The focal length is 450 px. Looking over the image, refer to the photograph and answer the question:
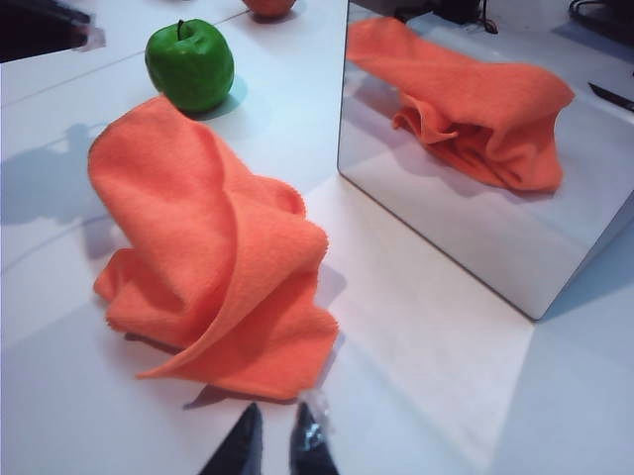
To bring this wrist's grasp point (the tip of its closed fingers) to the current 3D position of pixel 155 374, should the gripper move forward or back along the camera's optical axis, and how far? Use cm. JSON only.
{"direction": "forward", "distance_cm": 14.1}

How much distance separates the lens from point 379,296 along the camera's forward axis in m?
0.313

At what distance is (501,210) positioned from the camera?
271 mm

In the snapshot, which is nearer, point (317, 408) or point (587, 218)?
point (587, 218)

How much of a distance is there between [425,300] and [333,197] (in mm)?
116

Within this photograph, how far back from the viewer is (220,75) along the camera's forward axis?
415 millimetres

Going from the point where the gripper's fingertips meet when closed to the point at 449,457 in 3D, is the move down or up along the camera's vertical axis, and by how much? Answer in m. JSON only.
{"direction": "down", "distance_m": 0.085}

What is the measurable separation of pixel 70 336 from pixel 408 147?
10.36 inches

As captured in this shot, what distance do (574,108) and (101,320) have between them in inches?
12.29

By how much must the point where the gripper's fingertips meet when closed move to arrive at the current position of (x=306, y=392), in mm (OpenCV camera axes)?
(-1, 58, 178)

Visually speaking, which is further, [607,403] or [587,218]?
[607,403]

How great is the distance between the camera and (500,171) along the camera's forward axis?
0.853ft

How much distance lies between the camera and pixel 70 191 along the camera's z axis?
39.1 centimetres

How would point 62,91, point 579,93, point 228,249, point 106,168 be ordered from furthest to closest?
point 62,91
point 106,168
point 228,249
point 579,93

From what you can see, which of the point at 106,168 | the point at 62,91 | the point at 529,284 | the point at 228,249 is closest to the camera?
the point at 228,249

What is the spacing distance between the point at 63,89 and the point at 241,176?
1.070ft

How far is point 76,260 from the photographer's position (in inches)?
13.58

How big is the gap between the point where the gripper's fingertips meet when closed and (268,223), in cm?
16.6

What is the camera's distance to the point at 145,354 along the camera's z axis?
0.294 m

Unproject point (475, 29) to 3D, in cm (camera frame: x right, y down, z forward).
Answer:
(8.2, -11.1, 24.2)

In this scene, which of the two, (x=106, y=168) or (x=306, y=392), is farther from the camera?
(x=106, y=168)

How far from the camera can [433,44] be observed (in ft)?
0.873

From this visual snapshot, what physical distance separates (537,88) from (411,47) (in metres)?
0.084

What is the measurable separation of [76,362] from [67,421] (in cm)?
3.7

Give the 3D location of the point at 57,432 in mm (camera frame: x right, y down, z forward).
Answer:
(-157, 117, 267)

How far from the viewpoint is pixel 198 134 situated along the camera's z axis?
34.2cm

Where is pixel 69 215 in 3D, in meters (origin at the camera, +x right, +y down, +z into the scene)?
(-0.209, -0.017, 0.374)
